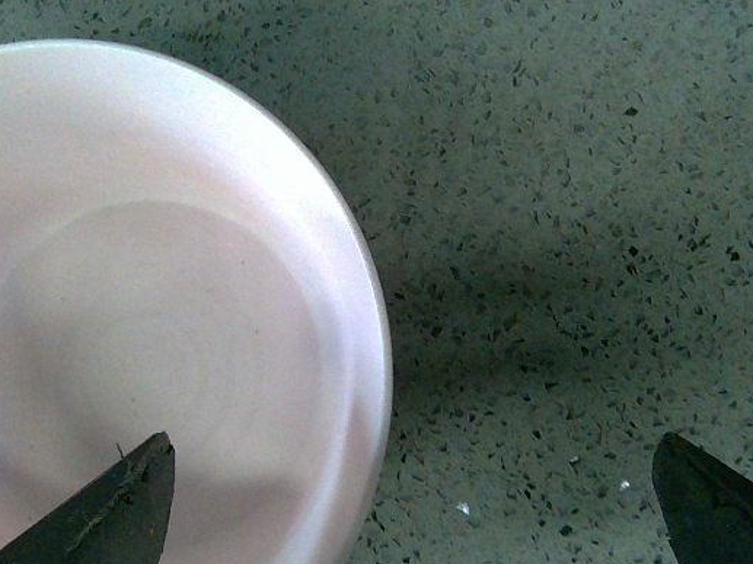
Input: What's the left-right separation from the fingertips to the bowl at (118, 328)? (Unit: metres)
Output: 0.067 m left, roughly.
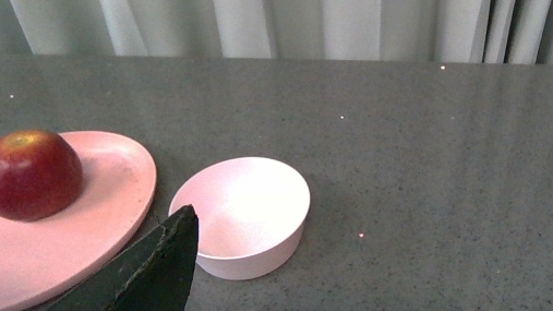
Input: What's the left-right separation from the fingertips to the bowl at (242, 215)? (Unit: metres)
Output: 0.105 m left, roughly.
